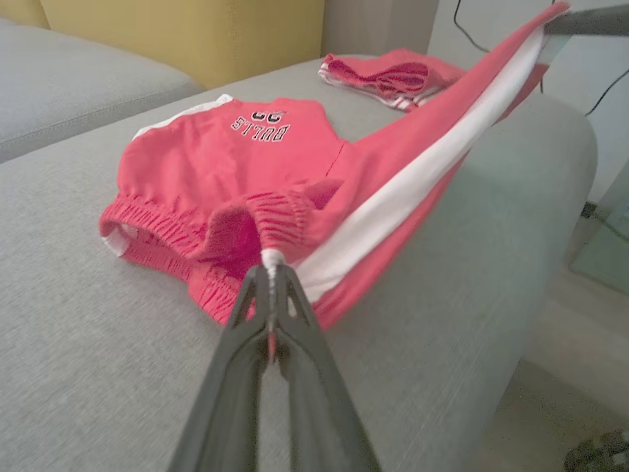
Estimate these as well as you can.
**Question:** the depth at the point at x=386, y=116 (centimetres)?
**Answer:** 42.7

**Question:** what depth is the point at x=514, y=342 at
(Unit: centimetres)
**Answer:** 26.8

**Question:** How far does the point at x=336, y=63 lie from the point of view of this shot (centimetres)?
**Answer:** 48.8

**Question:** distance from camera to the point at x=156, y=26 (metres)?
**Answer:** 0.746

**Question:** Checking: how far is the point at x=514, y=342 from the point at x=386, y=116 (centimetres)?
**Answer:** 28.2

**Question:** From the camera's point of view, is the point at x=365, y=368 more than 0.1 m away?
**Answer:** yes

